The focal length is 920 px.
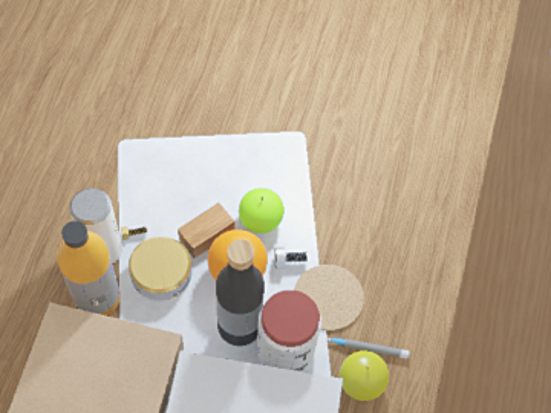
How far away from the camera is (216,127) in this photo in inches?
54.42

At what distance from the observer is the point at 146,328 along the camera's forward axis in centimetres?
117.1

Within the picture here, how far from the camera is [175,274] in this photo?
48.26 inches

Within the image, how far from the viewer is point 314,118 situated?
1.397 meters

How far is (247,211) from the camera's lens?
1258 millimetres

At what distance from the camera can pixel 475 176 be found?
53.54 inches

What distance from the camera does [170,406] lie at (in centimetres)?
109.9
